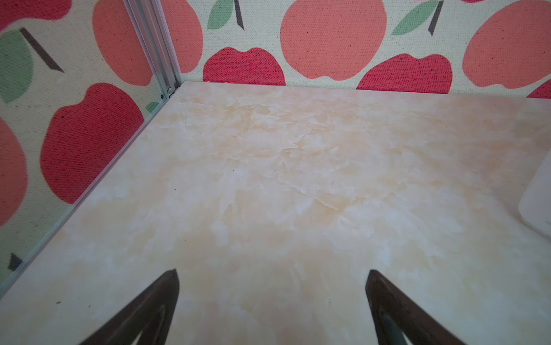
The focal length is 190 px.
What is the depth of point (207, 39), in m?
0.38
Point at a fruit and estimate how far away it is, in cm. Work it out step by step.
Position in the image: (331, 34)
Edges: (280, 40), (382, 40)
Apparent span = 382 − 280 = 102 px
True span ≈ 18.7 cm
Distance from the camera = focal length × true span / apparent span = 190 × 18.7 / 102 = 34.8 cm
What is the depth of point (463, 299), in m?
0.15
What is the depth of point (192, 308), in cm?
14.6
